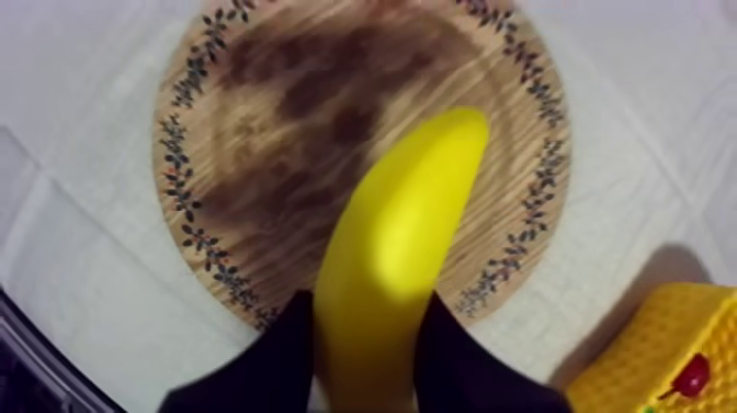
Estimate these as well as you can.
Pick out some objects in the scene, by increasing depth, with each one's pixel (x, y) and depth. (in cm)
- yellow basket: [679, 323], 25.7 cm
- round wooden plate: [270, 114], 28.2 cm

